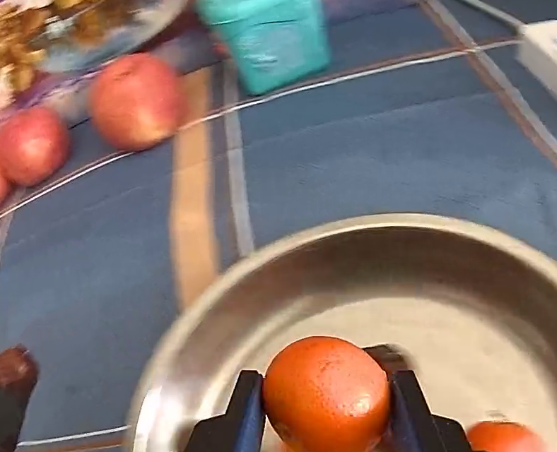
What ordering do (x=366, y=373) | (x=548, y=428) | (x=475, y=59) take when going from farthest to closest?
(x=475, y=59), (x=548, y=428), (x=366, y=373)

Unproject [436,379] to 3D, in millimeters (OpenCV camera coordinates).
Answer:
(74, 72, 186)

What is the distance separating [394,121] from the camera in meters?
0.28

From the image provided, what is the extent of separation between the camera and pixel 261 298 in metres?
0.22

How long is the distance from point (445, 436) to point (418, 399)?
15 mm

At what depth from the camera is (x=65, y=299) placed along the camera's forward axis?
0.28 m

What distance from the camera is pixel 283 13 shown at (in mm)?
289

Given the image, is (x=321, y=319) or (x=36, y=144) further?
(x=36, y=144)

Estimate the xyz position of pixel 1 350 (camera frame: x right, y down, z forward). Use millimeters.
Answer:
(-222, 90, 282)

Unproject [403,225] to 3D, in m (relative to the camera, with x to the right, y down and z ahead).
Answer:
(0.060, -0.001, 0.201)

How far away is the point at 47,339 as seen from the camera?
0.27 m

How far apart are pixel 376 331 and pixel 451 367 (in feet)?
0.14

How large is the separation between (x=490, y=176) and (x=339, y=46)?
19.1cm

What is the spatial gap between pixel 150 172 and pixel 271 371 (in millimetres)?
247

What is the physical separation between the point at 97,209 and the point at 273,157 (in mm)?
146

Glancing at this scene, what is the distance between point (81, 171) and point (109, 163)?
0.03 metres

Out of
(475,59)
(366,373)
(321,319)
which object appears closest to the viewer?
(366,373)

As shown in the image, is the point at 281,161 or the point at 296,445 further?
the point at 281,161

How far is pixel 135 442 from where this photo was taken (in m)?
0.18

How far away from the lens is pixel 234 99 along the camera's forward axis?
34.8cm

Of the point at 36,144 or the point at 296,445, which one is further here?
the point at 36,144

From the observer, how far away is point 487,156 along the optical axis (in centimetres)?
23.9

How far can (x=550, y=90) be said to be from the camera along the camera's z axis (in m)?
0.26
